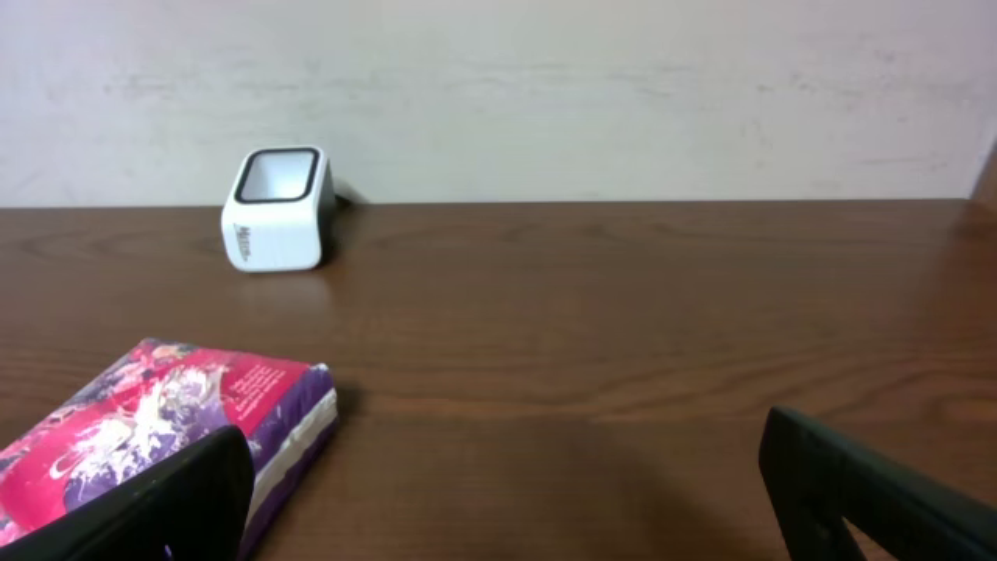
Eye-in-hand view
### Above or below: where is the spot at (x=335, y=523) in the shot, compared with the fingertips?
below

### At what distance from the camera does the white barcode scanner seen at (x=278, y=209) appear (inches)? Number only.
18.0

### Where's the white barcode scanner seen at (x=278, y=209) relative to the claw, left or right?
left

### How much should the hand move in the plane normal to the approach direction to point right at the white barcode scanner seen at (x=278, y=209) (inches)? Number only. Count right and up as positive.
(-7.8, -2.4)

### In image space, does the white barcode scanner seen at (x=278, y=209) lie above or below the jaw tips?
above

